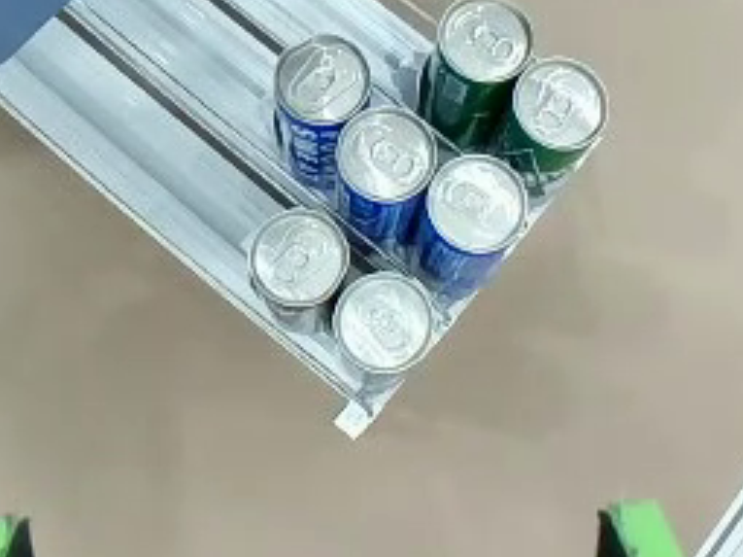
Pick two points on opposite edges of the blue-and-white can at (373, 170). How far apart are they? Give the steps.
Real size ≈ 4.7 cm
Edge pixels: (336, 155), (422, 190)
Size in the image = √((422 - 336)² + (190 - 155)²) = 93 px
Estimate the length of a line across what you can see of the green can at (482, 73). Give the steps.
Real size ≈ 4.3 cm
Edge pixels: (435, 52), (510, 86)
Size in the image = √((510 - 435)² + (86 - 52)²) = 82 px
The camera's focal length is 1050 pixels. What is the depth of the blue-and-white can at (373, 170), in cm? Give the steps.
Depth = focal length × real size / size in the image = 1050 × 4.7 / 93 = 53.1 cm
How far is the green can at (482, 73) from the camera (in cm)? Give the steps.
Depth = focal length × real size / size in the image = 1050 × 4.3 / 82 = 55.1 cm
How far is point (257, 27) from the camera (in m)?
0.697
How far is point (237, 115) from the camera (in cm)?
68.1
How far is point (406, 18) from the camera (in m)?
0.700
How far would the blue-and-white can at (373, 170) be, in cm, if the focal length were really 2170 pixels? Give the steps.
Depth = focal length × real size / size in the image = 2170 × 4.7 / 93 = 109.7 cm
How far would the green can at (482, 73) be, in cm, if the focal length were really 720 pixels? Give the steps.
Depth = focal length × real size / size in the image = 720 × 4.3 / 82 = 37.8 cm
